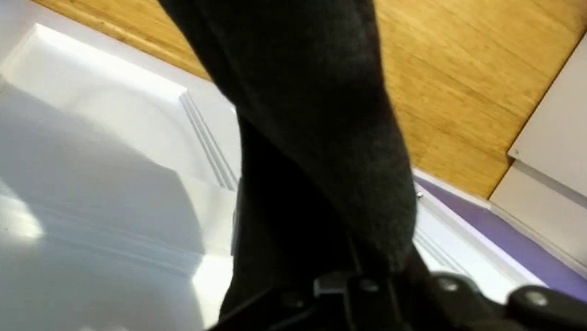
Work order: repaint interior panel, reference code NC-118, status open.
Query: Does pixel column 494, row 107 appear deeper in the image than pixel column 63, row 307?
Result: yep
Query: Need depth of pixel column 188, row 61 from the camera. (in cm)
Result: roughly 123.9 centimetres
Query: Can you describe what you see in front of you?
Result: A dark grey fabric shape, perhaps a sleeve or trouser leg, runs down the middle of the view. Behind it are a glossy white panelled surface on the left, a wooden floor at the top and a strip of purple at the lower right. Dark parts that look like my gripper show along the bottom edge.
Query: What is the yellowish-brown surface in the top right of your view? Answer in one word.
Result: Floor
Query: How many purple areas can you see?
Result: I can see one purple area.
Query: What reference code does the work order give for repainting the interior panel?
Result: The reference code is NC-118.
